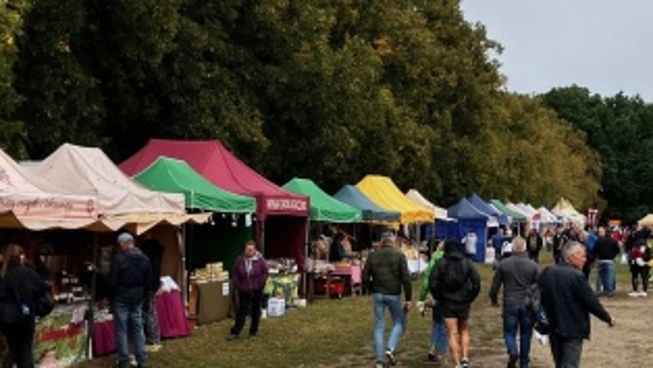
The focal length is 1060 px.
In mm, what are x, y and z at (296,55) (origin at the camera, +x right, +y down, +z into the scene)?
(-803, -3487, 28900)

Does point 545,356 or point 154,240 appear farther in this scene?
point 154,240

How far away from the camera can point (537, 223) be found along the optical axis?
53855mm

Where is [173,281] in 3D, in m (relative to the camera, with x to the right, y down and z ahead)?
(-2.57, 1.65, 18.02)

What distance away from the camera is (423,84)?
1648 inches

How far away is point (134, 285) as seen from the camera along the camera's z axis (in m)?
13.8

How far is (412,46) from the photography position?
40.3 meters

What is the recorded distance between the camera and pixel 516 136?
63829 millimetres

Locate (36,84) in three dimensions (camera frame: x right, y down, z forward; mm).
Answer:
(-5999, -2063, 22465)

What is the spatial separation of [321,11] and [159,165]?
11.8 metres

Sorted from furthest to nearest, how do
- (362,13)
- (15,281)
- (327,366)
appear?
(362,13), (327,366), (15,281)

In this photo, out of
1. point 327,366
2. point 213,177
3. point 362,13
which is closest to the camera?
point 327,366

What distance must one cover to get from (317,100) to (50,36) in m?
8.94

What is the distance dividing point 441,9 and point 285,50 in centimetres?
1972

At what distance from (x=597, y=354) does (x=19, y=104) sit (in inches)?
508

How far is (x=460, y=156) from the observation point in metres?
46.1

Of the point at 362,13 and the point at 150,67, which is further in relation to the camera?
the point at 362,13

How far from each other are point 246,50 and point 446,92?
18721 millimetres

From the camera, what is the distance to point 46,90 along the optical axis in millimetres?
22383

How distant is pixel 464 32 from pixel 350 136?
1899 centimetres

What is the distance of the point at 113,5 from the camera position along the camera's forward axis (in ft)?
78.8

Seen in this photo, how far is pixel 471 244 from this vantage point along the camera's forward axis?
132ft

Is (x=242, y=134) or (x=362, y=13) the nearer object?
(x=242, y=134)
